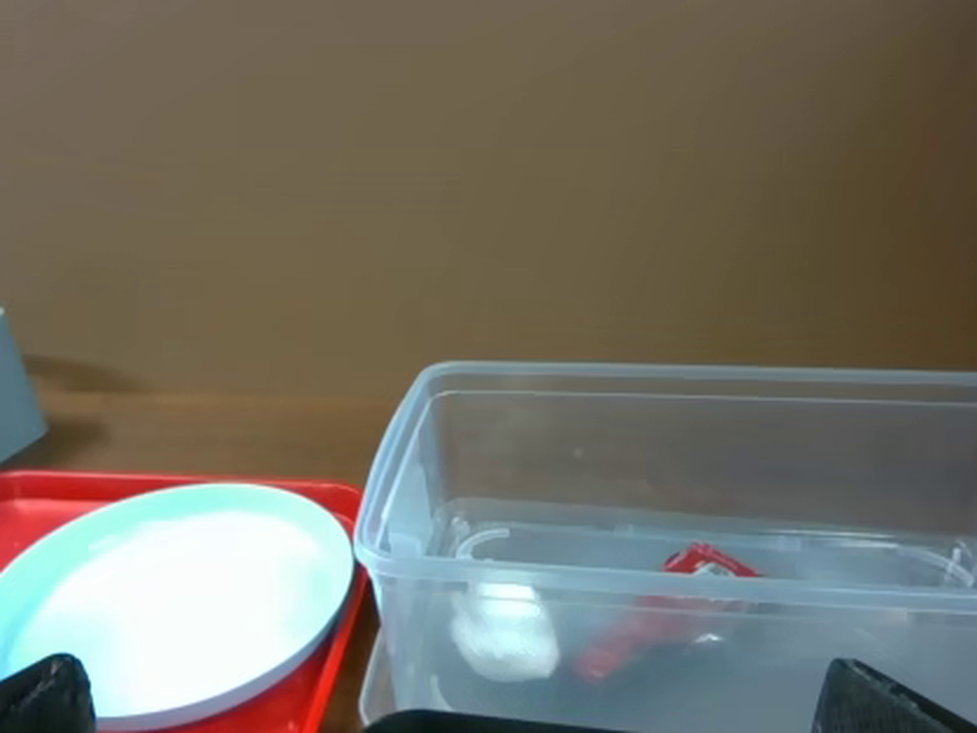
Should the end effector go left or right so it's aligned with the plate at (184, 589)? left
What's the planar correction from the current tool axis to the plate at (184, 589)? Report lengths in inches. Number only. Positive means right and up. -5.7, -7.0
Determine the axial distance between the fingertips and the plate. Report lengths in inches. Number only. 9.9
